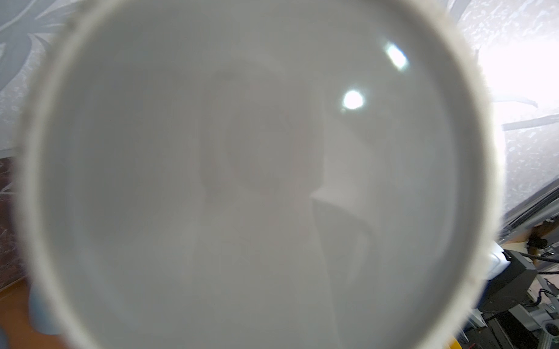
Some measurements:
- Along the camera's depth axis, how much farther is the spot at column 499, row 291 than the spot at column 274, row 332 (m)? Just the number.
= 0.252
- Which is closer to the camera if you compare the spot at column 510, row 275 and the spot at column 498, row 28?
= spot at column 510, row 275
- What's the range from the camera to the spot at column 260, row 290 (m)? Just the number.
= 0.100
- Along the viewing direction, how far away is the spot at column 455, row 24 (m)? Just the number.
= 0.495
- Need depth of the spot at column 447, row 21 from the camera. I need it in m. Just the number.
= 0.493
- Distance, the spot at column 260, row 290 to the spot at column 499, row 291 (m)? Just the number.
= 0.429
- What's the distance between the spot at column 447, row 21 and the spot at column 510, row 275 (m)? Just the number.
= 0.521
